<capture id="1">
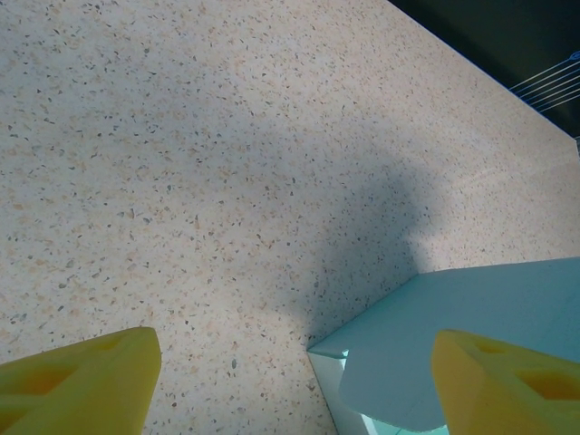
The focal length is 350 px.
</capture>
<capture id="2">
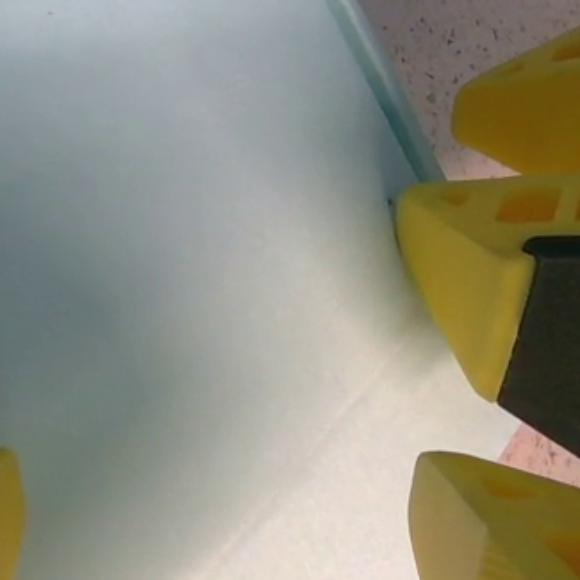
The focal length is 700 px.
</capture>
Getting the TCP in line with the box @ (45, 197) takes 0.025 m left and 0.030 m up.
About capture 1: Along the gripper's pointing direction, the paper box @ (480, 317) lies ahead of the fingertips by 0.094 m.
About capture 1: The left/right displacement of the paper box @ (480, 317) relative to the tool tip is 0.111 m right.
